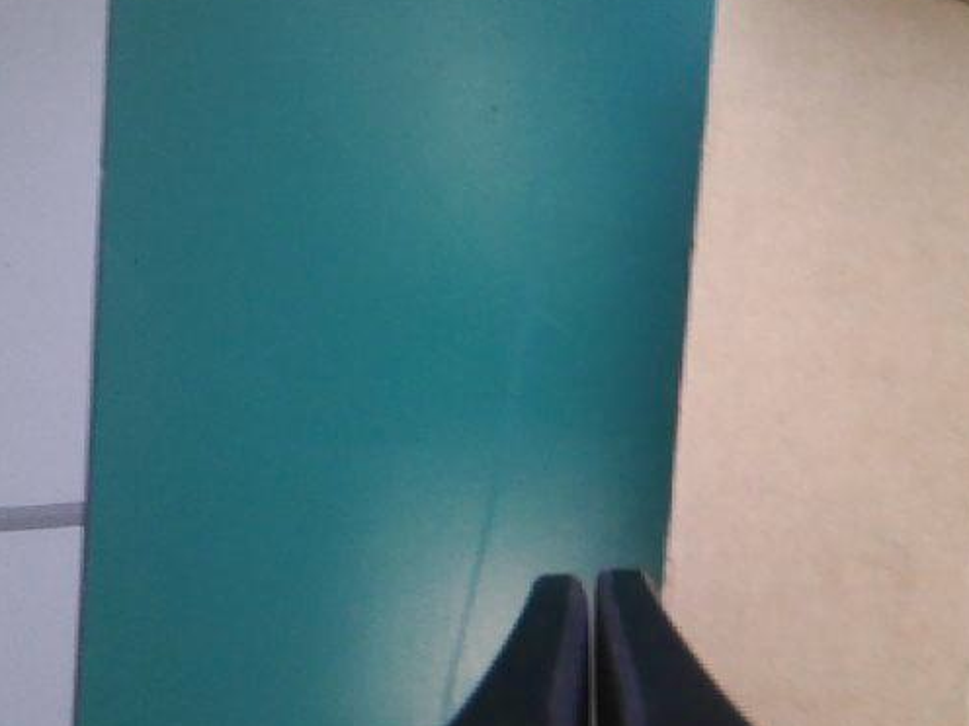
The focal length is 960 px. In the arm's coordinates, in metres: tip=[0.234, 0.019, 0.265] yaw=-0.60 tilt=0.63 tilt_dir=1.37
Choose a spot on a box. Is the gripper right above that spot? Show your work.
Box: pixel (842, 362)
Going straight down, the gripper lands at: (743, 615)
Offset right in the image ≈ 0.030 m
Offset up in the image ≈ 0.069 m
Image right, in the arm's axes = (cos(yaw), sin(yaw)) = (cos(-0.60), sin(-0.60)) = (0.825, -0.565)
Image up, in the arm's axes = (-sin(yaw), cos(yaw)) = (0.565, 0.825)
Move = offset right × image right + offset up × image up = 0.030 × (0.825, -0.565) + 0.069 × (0.565, 0.825) = (0.064, 0.040) m
New position = tip + move = (0.234, 0.019) + (0.064, 0.040) = (0.298, 0.059) m
Length of the move = √(0.064² + 0.040²) = 0.075 m
Lined up (within 0.02 m)? 0.075 ≥ 0.02, so no
